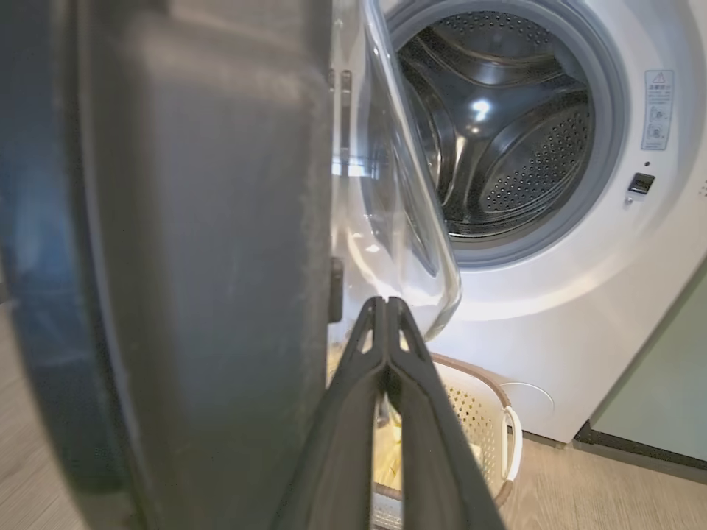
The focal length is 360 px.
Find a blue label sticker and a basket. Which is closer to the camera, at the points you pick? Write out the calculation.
Blue label sticker: at (658, 78), depth ≈ 34.9 cm
Basket: at (485, 413), depth ≈ 56.4 cm
Depths: 34.9 < 56.4
Answer: blue label sticker
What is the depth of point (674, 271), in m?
0.426
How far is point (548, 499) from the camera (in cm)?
56.8
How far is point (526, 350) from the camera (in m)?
0.550
